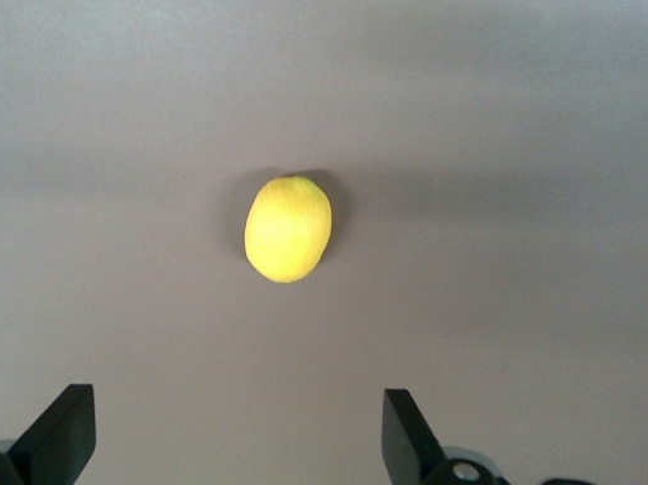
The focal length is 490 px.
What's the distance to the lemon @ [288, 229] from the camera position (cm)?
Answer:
Somewhere near 34.3cm.
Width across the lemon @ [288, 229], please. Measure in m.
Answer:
Roughly 0.064m.
